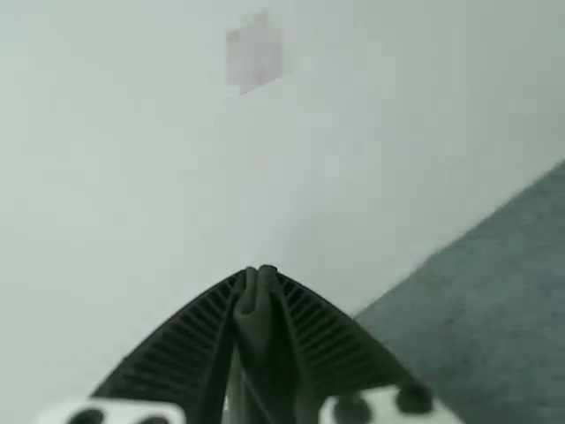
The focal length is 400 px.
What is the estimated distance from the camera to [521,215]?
57.1 centimetres

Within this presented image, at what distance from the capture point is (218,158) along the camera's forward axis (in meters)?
0.46

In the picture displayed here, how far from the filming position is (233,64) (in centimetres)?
42.3

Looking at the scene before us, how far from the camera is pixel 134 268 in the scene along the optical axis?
1.521ft

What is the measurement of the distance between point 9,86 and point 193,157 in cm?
18.2

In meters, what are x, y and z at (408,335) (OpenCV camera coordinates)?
(0.159, 0.153, 0.501)

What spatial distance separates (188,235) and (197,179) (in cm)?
6.9

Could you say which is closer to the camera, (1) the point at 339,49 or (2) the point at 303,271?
(1) the point at 339,49

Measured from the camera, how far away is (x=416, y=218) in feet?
1.84

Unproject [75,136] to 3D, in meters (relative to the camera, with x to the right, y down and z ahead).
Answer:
(-0.206, -0.077, 0.401)

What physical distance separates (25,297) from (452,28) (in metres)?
0.57

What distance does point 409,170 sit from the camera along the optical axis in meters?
0.53

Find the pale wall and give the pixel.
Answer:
[177, 132]

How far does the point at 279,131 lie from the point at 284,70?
6.7 centimetres

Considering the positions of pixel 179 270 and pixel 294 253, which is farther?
pixel 294 253

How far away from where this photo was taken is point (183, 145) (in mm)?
441

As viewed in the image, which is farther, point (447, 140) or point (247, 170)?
point (447, 140)

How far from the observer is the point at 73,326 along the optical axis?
45.4 cm

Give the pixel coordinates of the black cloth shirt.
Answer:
(256,319)
